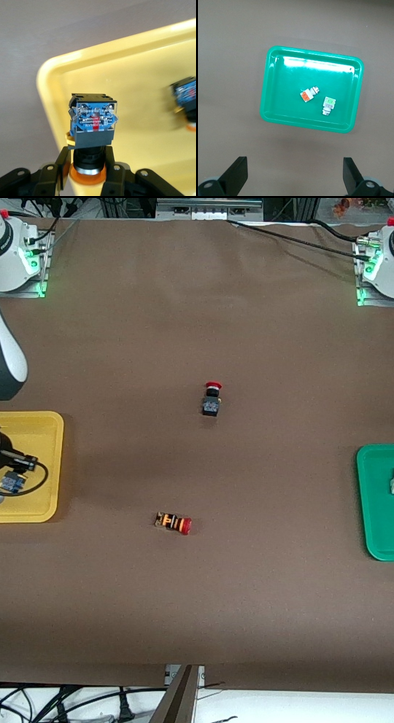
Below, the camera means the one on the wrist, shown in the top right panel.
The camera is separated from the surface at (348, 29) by 553 millimeters.
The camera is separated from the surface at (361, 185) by 102 millimeters.
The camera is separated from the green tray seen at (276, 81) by 590 millimeters.
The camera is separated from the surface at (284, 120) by 572 millimeters.
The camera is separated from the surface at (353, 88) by 559 millimeters.
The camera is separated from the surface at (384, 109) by 561 millimeters.
